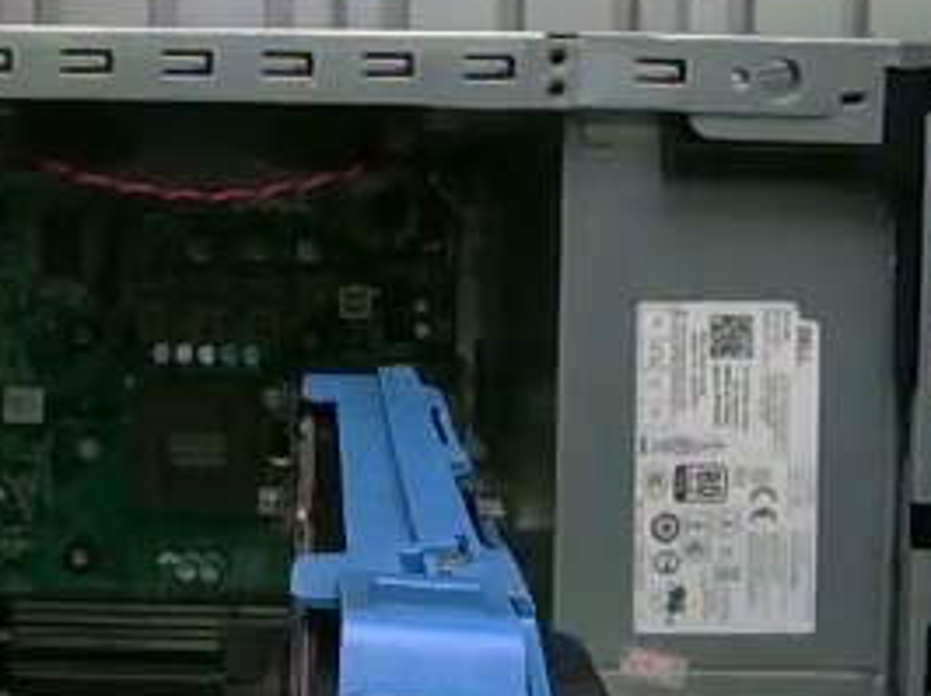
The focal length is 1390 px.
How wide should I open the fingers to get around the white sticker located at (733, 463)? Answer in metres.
Around 0.042 metres

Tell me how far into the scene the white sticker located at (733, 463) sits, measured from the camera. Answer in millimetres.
Around 320 millimetres

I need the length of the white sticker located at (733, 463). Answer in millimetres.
Around 78 millimetres

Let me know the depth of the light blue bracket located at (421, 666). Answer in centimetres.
Around 12.5 centimetres

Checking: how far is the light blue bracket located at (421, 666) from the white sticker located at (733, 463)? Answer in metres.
Around 0.215 metres

